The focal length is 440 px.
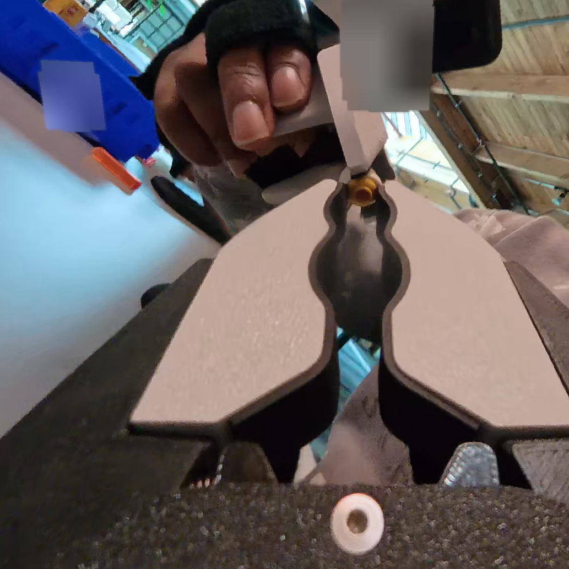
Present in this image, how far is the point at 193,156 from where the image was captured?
0.726 ft

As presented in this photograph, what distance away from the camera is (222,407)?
0.232 ft

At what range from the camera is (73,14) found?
94.4 centimetres

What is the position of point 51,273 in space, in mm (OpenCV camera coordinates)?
(-153, -13, 342)

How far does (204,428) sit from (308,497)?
0.02 m

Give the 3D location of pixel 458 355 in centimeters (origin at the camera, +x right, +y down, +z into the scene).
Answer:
(3.0, 1.1, 7.2)

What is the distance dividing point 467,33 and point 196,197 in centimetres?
83.0

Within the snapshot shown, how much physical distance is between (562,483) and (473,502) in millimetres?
14

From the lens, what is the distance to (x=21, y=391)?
244 mm

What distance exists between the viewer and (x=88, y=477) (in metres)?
0.07

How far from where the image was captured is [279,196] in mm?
193

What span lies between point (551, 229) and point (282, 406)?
1.316 ft

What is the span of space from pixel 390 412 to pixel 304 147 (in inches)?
6.62

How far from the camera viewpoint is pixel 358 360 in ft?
14.35

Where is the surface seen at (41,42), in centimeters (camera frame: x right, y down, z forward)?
(-33.9, -35.3, 66.3)

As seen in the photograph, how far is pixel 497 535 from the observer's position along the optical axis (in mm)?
49

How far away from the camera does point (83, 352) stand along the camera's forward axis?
30.1 centimetres
